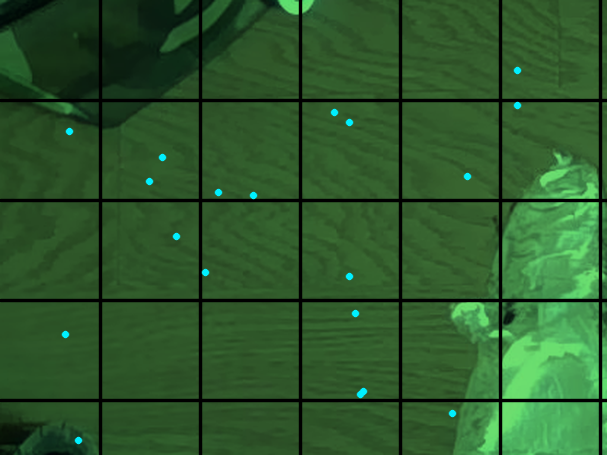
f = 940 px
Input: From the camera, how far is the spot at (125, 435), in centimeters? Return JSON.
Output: {"value_cm": 67.2}
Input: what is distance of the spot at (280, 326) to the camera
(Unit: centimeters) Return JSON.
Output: {"value_cm": 65.1}
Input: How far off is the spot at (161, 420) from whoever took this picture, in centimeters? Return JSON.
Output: {"value_cm": 66.6}
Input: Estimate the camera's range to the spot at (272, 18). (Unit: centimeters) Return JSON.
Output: {"value_cm": 67.9}
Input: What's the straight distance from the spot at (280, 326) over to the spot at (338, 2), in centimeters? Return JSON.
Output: {"value_cm": 22.5}
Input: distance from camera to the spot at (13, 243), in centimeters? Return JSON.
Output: {"value_cm": 71.1}
